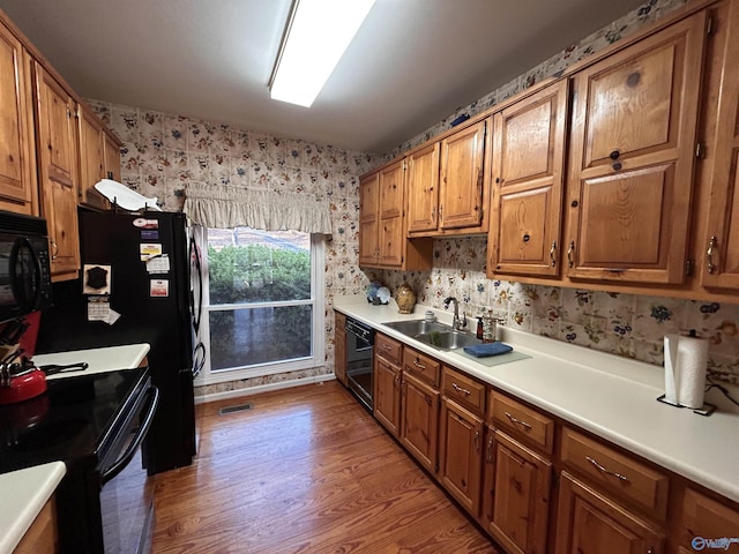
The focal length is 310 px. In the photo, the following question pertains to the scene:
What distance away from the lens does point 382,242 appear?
3029 millimetres

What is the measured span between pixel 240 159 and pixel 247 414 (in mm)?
2363

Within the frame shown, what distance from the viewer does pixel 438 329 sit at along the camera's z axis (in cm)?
261

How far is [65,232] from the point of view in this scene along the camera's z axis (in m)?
1.56

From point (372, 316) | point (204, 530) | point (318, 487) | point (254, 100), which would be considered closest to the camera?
point (204, 530)

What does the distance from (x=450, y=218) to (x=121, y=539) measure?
2.24m

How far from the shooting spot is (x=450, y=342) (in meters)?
2.44

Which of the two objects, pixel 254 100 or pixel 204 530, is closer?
pixel 204 530

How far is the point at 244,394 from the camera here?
10.3 feet

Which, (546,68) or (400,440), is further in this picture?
(400,440)

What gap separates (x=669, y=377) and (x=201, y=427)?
303cm

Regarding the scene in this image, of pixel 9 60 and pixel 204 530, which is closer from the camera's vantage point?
pixel 9 60

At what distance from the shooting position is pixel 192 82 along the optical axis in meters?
2.12

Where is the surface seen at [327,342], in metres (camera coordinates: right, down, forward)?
(-0.48, 0.74, 3.50)

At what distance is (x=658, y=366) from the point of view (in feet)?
4.55

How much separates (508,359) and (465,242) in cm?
109

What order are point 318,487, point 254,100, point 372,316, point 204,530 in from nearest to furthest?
1. point 204,530
2. point 318,487
3. point 254,100
4. point 372,316

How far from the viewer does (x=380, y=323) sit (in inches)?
100

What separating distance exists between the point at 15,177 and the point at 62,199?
0.39 m

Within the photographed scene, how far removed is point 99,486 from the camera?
0.89 metres

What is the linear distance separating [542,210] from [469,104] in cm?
134

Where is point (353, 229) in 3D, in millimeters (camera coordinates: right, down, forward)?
(-177, -545, 3510)

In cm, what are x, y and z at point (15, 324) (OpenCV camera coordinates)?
(-166, 23, 145)
